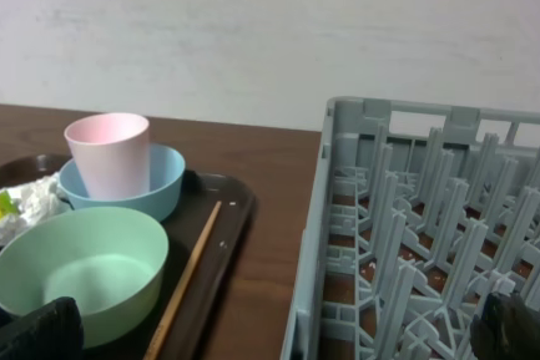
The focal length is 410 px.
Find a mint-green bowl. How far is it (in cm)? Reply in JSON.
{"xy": [89, 255], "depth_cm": 34.0}
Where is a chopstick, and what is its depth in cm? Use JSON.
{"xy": [149, 359], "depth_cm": 26.5}
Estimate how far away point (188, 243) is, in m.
0.373
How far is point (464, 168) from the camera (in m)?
0.436
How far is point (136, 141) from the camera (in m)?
0.370
